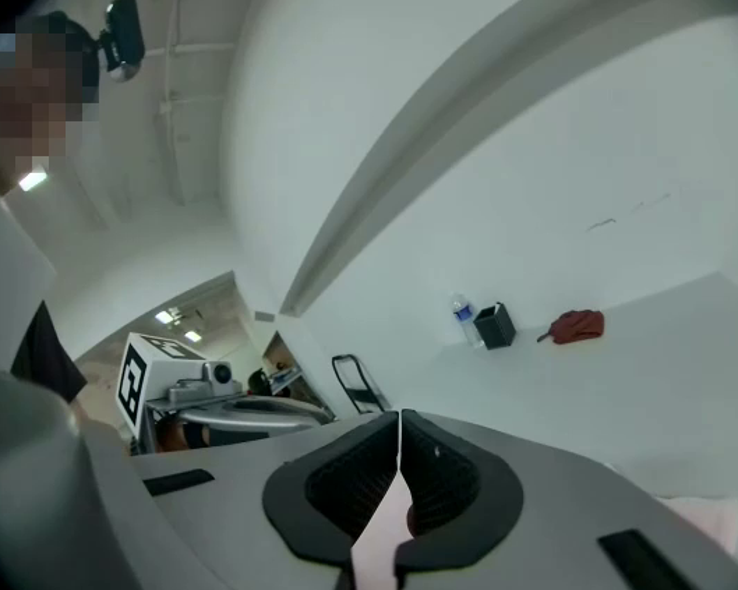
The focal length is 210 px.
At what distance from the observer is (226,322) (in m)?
4.344

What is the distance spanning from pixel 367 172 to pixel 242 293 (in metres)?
1.998

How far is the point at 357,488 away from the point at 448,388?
1.979ft

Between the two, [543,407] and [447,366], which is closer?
[543,407]

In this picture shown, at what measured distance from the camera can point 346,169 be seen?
0.661 meters

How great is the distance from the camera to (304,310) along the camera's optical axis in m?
1.880

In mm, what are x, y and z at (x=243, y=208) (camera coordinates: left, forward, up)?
(1023, 1564, 702)

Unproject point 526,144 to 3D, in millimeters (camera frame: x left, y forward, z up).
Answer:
(-382, 386, 393)

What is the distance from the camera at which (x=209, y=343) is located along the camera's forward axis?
159.26 inches

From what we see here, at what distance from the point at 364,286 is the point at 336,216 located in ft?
1.255

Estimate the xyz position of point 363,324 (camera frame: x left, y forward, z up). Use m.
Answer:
(0.035, 1.269, -0.177)

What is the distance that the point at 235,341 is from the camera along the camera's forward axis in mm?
4307

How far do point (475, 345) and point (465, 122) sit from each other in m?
0.722

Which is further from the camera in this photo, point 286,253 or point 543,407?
point 286,253

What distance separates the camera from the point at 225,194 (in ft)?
6.073

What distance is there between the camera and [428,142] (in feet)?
1.877

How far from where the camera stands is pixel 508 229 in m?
0.515

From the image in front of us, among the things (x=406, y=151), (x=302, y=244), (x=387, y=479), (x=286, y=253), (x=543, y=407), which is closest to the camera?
(x=387, y=479)

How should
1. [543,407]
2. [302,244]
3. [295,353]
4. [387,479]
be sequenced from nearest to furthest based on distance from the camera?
[387,479], [543,407], [302,244], [295,353]

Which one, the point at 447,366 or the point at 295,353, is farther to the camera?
the point at 295,353

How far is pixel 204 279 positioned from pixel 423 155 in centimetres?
218.4

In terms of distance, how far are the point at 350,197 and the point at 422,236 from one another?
0.314 metres

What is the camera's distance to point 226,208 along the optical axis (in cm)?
197.1
